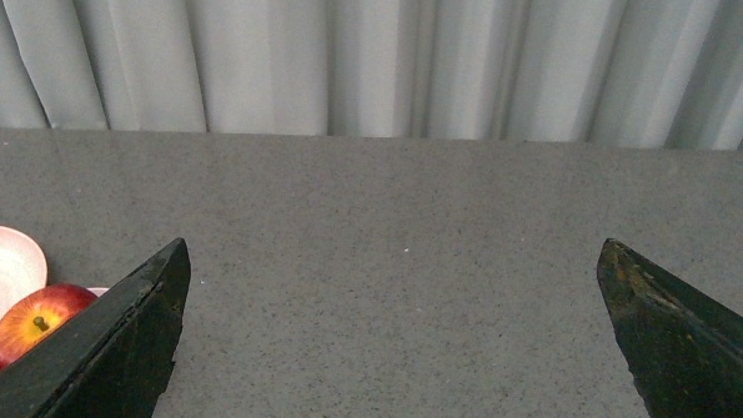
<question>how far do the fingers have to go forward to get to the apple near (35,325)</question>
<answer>The apple near (35,325) is 12.9 centimeters ahead.</answer>
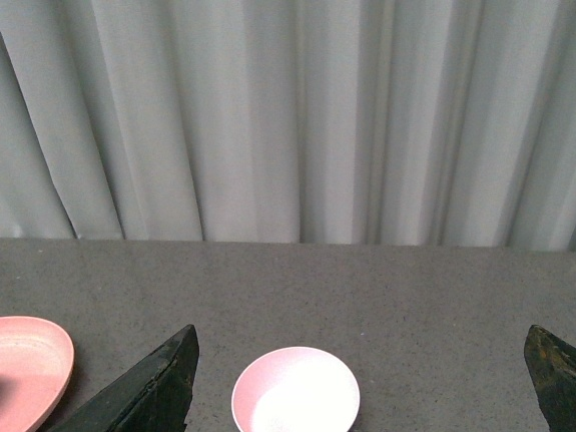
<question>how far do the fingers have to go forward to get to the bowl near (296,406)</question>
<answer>The bowl near (296,406) is 20.1 centimeters ahead.</answer>
